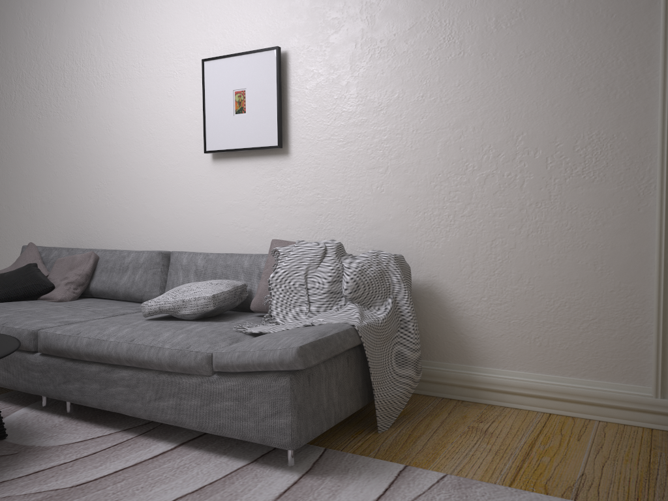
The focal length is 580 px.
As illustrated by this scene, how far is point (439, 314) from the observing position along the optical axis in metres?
3.01

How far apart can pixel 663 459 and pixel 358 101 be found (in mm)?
2205

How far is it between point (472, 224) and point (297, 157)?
1.11 m

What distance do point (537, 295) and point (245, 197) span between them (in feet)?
5.97

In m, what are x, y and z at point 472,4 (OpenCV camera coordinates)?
(0.56, -1.21, 2.82)

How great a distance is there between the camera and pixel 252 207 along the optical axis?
11.6 ft

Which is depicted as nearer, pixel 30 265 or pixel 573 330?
pixel 573 330

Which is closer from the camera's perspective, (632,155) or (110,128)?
(632,155)

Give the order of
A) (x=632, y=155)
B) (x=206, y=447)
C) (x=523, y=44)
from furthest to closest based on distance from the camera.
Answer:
1. (x=523, y=44)
2. (x=632, y=155)
3. (x=206, y=447)

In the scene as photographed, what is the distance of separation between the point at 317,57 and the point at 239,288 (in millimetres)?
1366

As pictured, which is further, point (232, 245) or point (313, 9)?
point (232, 245)

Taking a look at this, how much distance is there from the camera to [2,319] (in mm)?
2969

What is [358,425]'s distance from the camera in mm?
2633

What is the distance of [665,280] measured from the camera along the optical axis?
249 cm

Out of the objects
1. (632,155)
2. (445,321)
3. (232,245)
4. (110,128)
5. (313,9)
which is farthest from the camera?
(110,128)

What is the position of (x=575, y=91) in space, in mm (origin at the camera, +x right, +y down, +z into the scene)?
(991, -728, 2629)

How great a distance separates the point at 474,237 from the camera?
114 inches

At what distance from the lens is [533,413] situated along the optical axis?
2763 millimetres

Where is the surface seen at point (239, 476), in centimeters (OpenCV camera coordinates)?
(-43, 82, 210)

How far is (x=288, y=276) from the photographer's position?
2789 mm

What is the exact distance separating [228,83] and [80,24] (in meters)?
1.53

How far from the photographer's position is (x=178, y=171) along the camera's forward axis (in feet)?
12.5

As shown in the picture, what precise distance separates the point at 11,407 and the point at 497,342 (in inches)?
96.3
